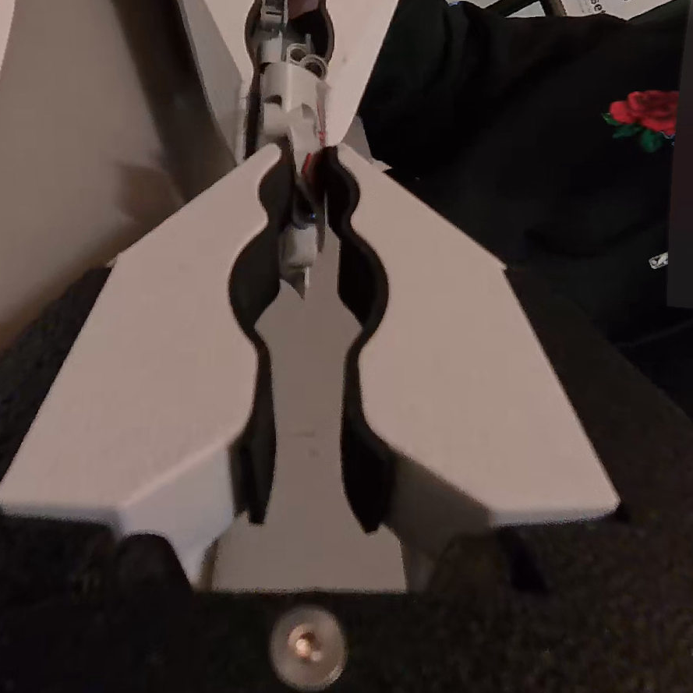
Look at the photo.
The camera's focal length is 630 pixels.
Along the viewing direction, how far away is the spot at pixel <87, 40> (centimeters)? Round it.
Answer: 16 centimeters.
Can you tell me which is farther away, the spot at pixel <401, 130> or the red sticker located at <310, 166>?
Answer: The spot at pixel <401, 130>.
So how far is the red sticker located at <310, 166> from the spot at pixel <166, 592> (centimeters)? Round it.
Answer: 10 centimeters.
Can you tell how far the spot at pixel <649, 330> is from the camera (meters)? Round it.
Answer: 0.37 meters.
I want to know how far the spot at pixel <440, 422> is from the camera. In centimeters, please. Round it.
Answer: 8 centimeters.
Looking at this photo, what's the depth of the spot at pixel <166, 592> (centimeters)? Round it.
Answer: 6 centimeters.
